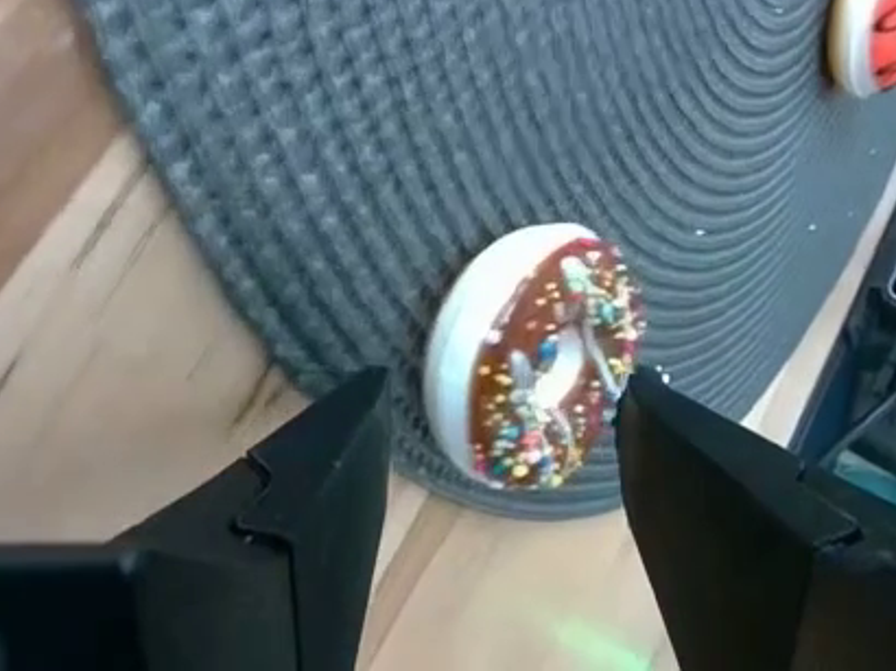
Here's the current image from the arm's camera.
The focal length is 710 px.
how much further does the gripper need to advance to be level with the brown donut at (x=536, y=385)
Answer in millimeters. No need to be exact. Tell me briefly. 8 millimeters forward.
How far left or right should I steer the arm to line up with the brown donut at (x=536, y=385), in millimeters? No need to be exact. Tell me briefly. Best guess: 4 millimeters right.
